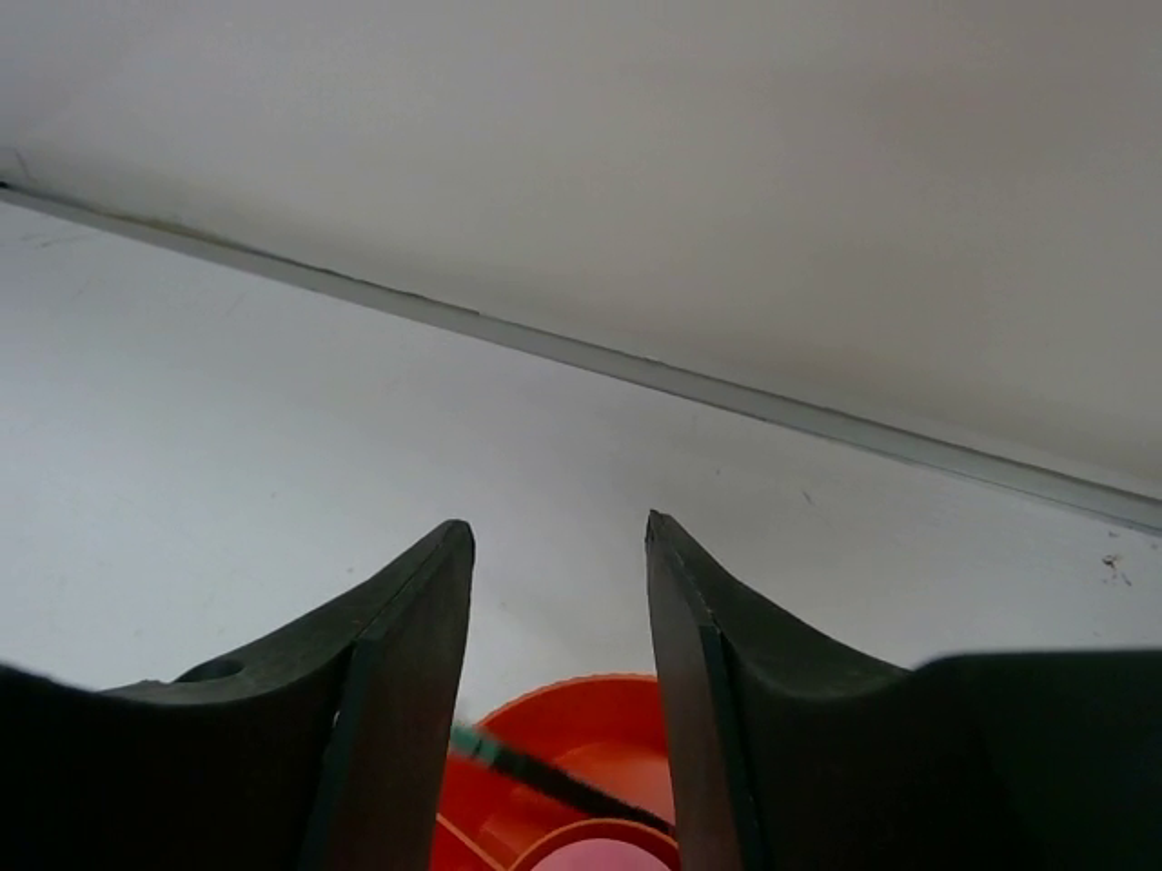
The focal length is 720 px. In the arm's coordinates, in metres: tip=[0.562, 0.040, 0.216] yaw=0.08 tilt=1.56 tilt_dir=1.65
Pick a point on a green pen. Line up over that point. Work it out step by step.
Green pen: pixel (527, 772)
Going straight down, the gripper lands at: (607, 685)
Error right in the image: about -0.027 m
Error up in the image: about -0.020 m
Image right, in the arm's axes = (cos(yaw), sin(yaw)) = (cos(0.08), sin(0.08)) = (0.997, 0.080)
Image up, in the arm's axes = (-sin(yaw), cos(yaw)) = (-0.080, 0.997)
Move = error right * image right + error up * image up = -0.027 * (0.997, 0.080) + (-0.020) * (-0.080, 0.997) = (-0.025, -0.022) m
Goal = tip + move = (0.562, 0.040) + (-0.025, -0.022) = (0.537, 0.018) m
Length of the move = sqrt((-0.025)^2 + (-0.022)^2) = 0.033 m
Lined up before moving (within 0.02 m)? 0.033 >= 0.02, so no
